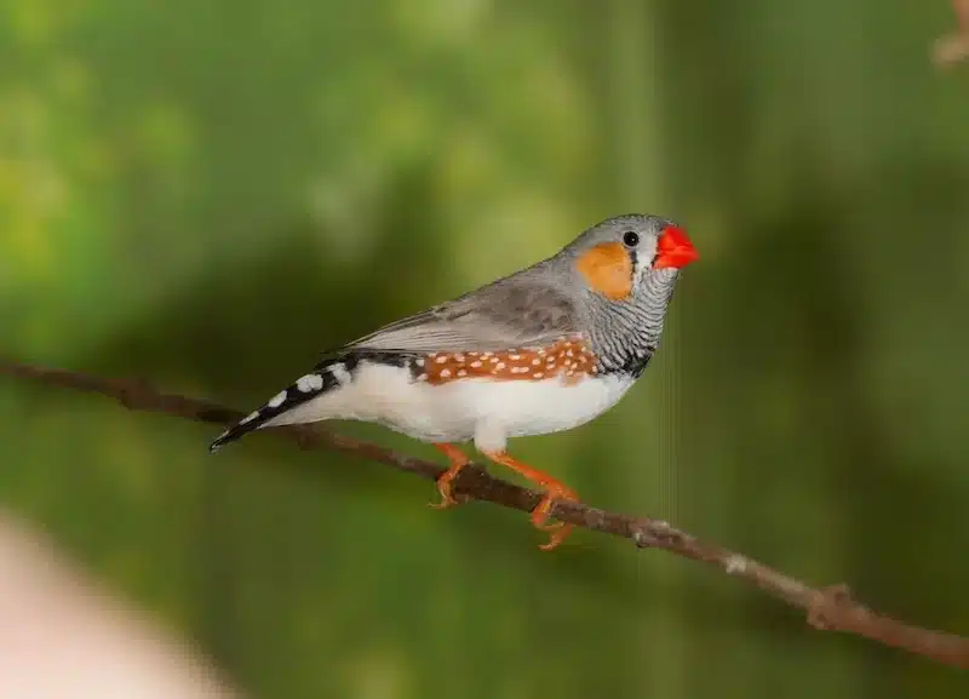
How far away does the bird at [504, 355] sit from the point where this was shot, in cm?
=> 32.1 cm
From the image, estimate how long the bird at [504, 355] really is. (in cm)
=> 10.3 cm
